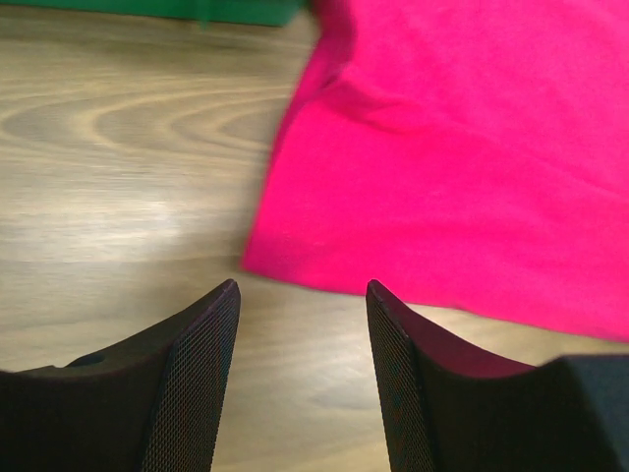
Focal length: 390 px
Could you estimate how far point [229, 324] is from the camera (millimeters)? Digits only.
131
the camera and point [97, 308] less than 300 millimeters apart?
yes
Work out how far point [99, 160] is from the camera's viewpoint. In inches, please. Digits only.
6.9
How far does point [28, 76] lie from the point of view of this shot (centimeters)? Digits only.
16.9
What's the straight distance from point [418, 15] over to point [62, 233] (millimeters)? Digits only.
228
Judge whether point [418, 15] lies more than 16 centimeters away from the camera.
yes
